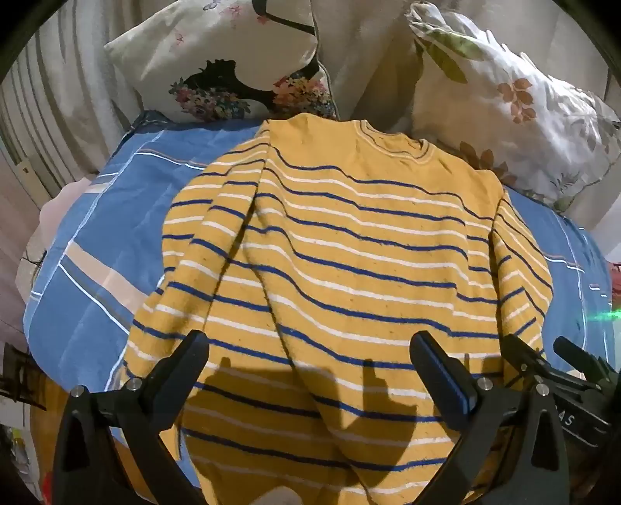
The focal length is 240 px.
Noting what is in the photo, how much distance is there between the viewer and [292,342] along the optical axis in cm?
15.8

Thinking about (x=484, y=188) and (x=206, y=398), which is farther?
(x=484, y=188)

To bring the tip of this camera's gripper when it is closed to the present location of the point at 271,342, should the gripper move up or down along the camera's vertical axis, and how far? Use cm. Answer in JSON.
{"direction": "down", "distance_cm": 3.0}

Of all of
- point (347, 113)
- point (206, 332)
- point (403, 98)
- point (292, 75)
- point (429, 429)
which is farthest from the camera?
point (347, 113)

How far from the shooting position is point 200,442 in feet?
0.405

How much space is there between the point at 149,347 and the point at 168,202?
190 mm

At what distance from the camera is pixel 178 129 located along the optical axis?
0.340 meters

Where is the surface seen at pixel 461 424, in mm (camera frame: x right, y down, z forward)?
(51, 55, 54)

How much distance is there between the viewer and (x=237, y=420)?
5.63 inches

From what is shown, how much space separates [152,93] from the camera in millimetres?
272

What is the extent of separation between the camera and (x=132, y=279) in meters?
0.206

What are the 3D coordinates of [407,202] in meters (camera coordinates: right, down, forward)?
(0.109, -0.066, 0.245)

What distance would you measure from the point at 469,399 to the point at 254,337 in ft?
0.526

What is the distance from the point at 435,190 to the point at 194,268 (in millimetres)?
280

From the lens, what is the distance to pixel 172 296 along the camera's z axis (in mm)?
158

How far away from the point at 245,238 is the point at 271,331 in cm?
8.8

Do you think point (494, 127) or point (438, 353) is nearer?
point (438, 353)

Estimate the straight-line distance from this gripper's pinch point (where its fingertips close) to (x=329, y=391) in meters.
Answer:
0.056

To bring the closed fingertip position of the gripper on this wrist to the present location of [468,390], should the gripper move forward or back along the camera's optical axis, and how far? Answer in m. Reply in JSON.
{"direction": "back", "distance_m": 0.071}

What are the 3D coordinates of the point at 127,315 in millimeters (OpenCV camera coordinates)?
(-186, 55, 186)

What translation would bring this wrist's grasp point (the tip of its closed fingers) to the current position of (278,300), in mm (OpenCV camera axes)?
(-23, -6, 41)

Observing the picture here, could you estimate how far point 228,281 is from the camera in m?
0.205

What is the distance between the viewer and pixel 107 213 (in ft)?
0.807

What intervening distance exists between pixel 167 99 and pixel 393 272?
444 millimetres

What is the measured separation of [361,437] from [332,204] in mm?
218

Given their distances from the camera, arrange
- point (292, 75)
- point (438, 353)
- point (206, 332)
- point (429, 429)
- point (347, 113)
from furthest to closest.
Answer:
point (347, 113), point (292, 75), point (206, 332), point (429, 429), point (438, 353)

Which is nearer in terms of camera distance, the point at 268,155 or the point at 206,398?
the point at 206,398
